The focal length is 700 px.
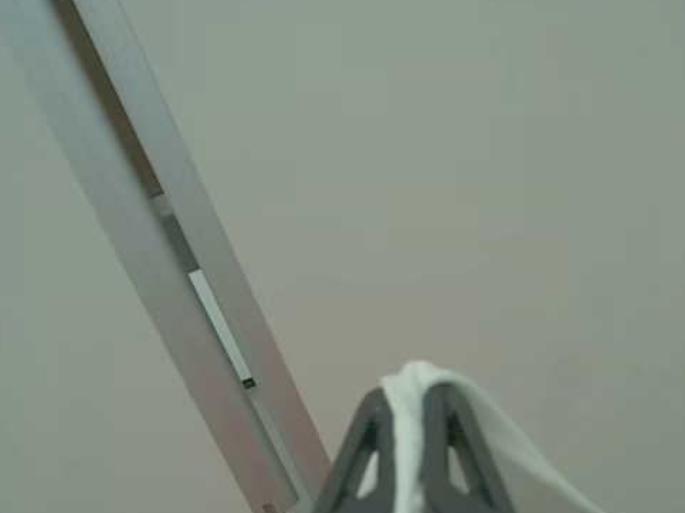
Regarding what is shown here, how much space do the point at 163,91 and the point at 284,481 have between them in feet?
1.025

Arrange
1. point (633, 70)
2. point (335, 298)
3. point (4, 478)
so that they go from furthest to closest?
point (4, 478) → point (335, 298) → point (633, 70)

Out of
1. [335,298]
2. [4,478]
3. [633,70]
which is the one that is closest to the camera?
[633,70]

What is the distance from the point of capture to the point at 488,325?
519 mm

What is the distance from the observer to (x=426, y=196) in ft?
1.677

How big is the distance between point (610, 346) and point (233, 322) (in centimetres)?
28.6

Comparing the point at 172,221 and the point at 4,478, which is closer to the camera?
the point at 172,221

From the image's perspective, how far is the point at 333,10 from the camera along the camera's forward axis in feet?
1.633

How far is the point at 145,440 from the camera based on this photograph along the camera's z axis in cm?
57.4

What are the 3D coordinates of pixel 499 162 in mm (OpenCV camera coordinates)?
(111, -65, 500)

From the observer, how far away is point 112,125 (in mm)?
520

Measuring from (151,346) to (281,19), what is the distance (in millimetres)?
262

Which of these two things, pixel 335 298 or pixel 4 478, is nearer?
pixel 335 298

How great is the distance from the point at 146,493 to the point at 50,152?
0.282 metres

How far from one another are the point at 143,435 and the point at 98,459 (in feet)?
0.157

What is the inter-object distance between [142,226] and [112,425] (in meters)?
0.173

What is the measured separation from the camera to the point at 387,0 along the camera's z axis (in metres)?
0.492

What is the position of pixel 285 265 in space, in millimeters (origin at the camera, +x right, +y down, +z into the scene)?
(-42, 9, 536)

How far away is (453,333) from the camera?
524 mm

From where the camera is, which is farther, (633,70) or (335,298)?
(335,298)

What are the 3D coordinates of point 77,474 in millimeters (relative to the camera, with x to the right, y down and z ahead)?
(-225, 185, 588)

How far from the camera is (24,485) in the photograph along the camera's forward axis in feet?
1.954

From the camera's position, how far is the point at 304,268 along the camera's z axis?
534 mm
